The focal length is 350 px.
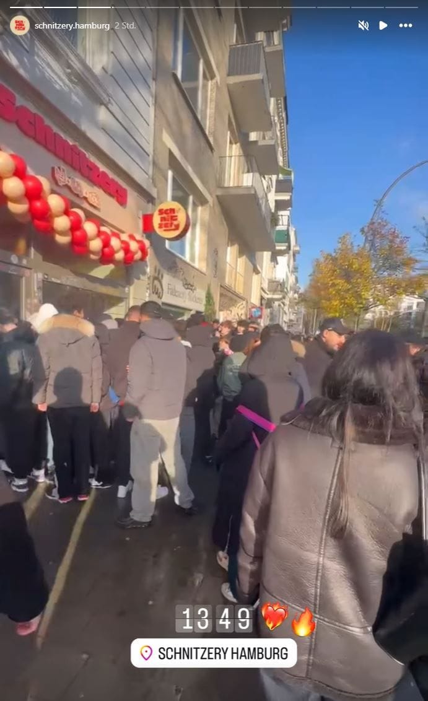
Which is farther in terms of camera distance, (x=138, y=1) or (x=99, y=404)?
(x=138, y=1)

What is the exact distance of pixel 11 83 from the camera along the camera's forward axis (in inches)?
147

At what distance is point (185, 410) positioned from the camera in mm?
4047

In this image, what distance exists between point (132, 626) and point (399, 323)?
1475 cm

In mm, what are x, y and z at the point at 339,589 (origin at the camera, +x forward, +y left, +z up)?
(1115, -401, -762)

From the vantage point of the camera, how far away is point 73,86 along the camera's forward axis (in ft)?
15.6

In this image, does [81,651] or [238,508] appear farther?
[238,508]

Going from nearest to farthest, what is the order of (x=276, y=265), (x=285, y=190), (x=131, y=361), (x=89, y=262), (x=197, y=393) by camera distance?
1. (x=131, y=361)
2. (x=197, y=393)
3. (x=89, y=262)
4. (x=285, y=190)
5. (x=276, y=265)

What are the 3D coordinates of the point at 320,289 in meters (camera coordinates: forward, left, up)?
(16.61, -5.07, 2.90)

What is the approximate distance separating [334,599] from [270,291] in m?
31.4

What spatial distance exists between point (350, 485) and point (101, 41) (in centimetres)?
707

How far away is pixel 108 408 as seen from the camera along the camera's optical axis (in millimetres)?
3758

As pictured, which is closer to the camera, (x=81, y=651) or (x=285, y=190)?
(x=81, y=651)

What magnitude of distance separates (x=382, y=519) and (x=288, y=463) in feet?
1.01

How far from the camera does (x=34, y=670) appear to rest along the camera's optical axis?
5.73ft

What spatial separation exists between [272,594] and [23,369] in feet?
9.65

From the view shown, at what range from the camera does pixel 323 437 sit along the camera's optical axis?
3.59 feet

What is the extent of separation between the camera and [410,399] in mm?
1101

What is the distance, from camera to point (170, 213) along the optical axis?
682 cm

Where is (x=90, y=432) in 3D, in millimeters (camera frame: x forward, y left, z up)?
(3539, 1255, -831)

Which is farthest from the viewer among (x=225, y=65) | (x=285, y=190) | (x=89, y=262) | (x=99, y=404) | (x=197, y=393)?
(x=285, y=190)

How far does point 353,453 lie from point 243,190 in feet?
40.1

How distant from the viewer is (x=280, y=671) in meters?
1.24
